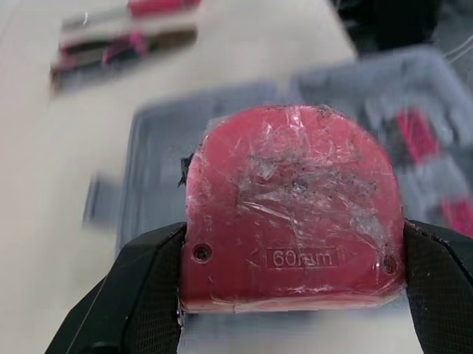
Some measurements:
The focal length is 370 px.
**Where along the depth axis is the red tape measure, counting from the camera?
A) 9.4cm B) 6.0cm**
A

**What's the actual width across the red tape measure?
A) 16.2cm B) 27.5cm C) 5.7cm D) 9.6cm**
C

